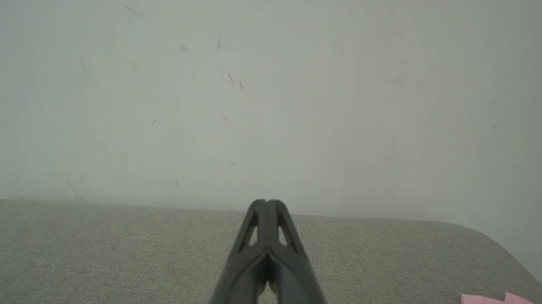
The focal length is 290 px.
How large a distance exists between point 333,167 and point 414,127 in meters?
0.160

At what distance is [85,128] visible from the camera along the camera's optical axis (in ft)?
1.980

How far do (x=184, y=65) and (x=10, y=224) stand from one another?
14.94 inches

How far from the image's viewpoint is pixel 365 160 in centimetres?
55.4

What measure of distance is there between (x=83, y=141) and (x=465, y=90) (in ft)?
2.440

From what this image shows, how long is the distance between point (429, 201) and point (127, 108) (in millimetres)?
625

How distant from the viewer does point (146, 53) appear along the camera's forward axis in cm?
52.9

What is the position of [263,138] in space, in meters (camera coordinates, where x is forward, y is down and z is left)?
(0.563, -0.025, 0.016)

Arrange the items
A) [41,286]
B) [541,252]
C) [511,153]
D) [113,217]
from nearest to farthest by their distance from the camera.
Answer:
[41,286], [113,217], [511,153], [541,252]

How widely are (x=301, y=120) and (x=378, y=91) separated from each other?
14.1cm

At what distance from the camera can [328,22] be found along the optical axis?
474 mm

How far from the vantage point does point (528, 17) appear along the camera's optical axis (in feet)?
1.432

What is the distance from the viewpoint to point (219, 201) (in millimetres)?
631

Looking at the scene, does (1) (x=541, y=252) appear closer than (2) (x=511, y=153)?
No

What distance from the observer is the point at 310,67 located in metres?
0.503

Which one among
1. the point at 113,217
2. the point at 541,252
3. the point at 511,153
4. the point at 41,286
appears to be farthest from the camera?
the point at 541,252

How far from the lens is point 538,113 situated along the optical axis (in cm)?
48.5

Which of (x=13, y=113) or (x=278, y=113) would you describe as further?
(x=13, y=113)

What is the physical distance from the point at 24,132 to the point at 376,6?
74.8 centimetres

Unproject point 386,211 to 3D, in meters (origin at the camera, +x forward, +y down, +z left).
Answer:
(0.590, 0.122, -0.237)

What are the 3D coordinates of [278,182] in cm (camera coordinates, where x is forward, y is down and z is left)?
(59.5, 6.4, -1.6)

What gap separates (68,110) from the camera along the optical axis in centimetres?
59.2
